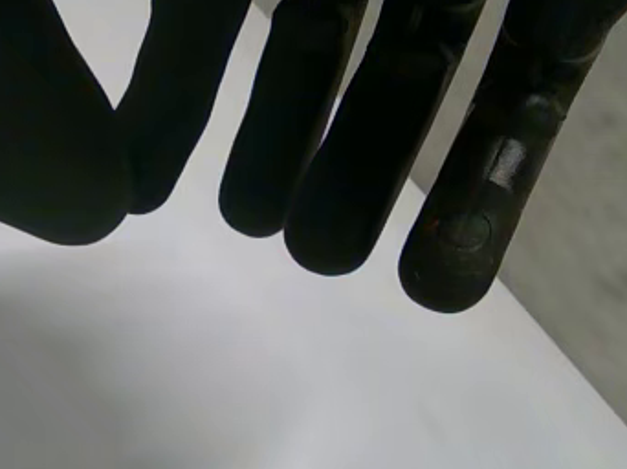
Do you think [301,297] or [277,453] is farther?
[301,297]

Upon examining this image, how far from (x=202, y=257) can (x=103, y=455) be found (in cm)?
12.1

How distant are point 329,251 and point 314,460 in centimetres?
13.5

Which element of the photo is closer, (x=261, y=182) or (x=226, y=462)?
(x=261, y=182)

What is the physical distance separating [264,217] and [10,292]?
9.1cm

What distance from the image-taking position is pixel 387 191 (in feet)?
0.454

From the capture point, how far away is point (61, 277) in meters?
0.219

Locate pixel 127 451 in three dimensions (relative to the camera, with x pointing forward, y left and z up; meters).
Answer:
(0.189, 0.051, -0.059)

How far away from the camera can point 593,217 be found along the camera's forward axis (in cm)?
63.9

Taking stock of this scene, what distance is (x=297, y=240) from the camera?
0.455 feet

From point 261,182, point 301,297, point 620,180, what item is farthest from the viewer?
point 620,180

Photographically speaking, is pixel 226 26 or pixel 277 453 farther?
pixel 277 453

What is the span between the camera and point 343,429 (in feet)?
0.913

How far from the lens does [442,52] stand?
5.37 inches

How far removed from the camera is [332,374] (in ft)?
0.993

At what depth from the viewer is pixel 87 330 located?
211 millimetres

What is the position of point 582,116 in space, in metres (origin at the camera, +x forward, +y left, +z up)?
(0.639, -0.221, 0.097)

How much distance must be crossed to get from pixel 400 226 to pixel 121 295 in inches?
13.32

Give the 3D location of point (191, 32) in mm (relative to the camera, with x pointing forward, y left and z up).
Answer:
(149, 25, 41)

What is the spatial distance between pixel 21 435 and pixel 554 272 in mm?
558

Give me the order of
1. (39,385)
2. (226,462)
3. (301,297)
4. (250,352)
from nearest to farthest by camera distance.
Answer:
1. (39,385)
2. (226,462)
3. (250,352)
4. (301,297)

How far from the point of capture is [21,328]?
19.2 centimetres

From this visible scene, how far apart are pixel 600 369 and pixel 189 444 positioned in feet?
1.689
